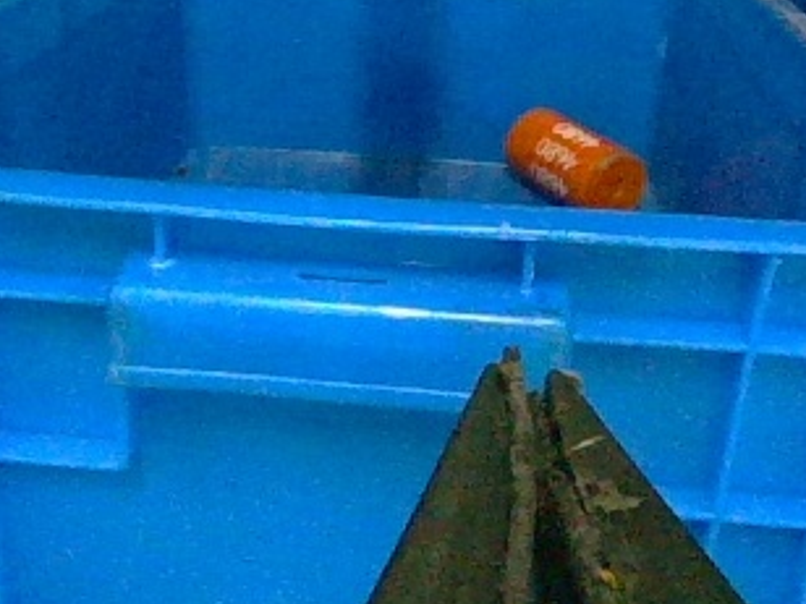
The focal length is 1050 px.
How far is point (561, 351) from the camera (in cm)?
23.1
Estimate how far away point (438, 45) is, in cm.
64.3
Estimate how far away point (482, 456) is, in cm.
8.4
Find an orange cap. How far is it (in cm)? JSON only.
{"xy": [558, 152], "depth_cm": 59.7}
